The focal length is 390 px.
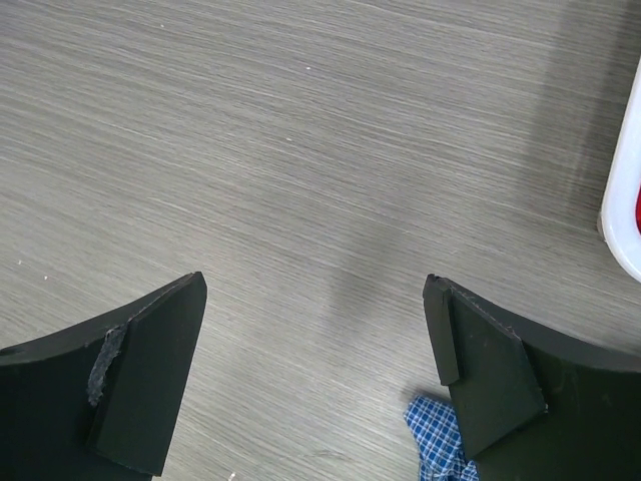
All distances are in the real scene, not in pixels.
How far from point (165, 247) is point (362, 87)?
0.218m

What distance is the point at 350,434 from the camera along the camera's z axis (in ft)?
0.982

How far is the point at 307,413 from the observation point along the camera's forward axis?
30.7 cm

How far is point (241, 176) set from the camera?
0.338 m

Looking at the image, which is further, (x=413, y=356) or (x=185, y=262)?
(x=185, y=262)

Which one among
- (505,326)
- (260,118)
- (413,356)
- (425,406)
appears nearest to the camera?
(505,326)

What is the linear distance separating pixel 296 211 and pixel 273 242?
3.1 cm

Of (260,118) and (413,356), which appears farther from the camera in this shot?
(260,118)

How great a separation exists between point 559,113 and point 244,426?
0.345 meters

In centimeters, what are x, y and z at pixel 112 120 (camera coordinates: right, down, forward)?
(-19.9, -11.4, 37.0)

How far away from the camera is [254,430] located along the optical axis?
1.032ft

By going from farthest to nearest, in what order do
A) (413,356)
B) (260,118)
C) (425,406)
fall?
(260,118) > (413,356) > (425,406)

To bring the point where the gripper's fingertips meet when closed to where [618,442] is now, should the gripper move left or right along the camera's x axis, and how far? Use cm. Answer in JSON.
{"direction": "right", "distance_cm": 4.8}

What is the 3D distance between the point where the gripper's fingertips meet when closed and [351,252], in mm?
165

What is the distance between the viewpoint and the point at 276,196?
0.329 m

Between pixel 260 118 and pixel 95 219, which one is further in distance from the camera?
pixel 95 219

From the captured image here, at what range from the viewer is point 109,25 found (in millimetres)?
382

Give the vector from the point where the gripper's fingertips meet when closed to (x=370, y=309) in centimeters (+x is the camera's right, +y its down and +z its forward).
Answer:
(4.0, 3.6, 15.6)

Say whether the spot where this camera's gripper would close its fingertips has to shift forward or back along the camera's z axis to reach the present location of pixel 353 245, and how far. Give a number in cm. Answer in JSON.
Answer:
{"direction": "forward", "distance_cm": 16.3}

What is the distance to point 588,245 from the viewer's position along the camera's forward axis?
278 mm

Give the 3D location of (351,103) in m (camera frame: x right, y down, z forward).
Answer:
(0.024, -0.113, 0.324)

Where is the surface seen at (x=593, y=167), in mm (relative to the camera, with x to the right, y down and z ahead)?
(197, -53, 282)

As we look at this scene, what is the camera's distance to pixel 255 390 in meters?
0.318

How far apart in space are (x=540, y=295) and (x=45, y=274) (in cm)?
43.0

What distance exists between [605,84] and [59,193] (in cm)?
47.6

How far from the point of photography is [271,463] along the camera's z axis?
30.9 centimetres

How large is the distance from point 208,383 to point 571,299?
288 millimetres
